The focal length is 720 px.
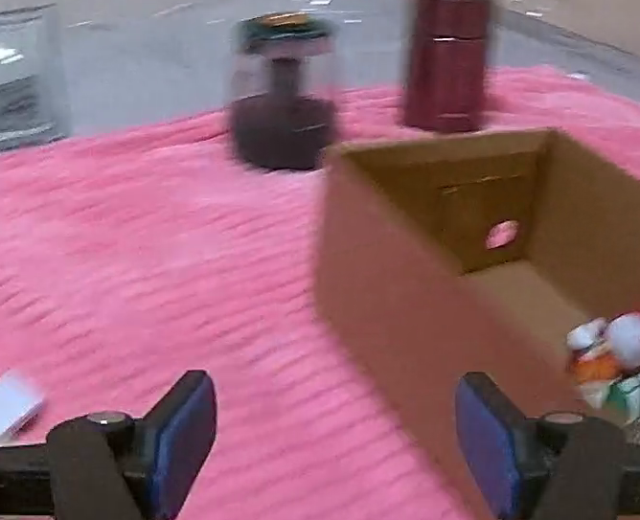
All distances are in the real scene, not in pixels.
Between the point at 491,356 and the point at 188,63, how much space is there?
93.4 centimetres

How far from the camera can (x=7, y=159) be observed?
762 millimetres

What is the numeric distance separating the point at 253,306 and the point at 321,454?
15.9 cm

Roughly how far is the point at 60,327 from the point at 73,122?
0.467 m

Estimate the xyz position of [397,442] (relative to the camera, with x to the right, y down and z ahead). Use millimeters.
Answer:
(48, 116, 443)

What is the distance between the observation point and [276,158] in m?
0.773

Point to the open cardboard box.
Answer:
(434,265)

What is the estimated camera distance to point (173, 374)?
0.487 metres

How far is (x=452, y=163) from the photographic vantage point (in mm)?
535

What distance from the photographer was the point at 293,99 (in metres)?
0.765

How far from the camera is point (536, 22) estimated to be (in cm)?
148.2

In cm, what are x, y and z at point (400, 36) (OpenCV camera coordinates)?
(15.3, -42.4, 131.6)

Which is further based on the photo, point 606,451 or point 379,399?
point 379,399

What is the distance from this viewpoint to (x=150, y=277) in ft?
1.907

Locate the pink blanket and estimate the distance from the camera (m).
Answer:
(20, 276), 0.559 m

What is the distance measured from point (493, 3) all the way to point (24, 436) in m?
0.730

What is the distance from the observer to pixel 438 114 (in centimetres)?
89.1

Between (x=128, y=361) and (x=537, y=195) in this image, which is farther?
(x=537, y=195)

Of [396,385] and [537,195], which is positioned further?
[537,195]
